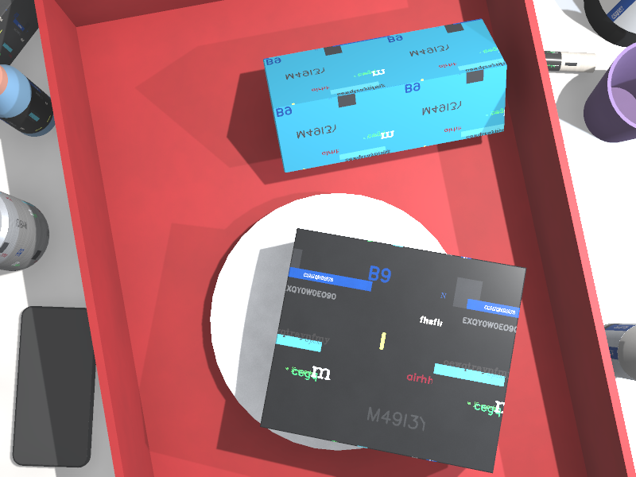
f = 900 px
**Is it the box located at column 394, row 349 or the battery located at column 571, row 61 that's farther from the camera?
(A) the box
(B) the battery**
(B)

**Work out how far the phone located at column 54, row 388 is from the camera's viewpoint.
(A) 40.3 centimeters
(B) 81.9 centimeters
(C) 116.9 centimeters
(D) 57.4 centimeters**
(B)

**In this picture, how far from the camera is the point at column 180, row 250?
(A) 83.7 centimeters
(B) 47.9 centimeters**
(A)

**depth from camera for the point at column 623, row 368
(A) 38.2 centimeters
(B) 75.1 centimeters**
(B)

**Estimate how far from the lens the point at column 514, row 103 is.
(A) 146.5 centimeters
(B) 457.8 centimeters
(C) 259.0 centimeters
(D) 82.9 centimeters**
(D)

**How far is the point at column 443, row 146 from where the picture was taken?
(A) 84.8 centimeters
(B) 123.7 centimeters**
(A)

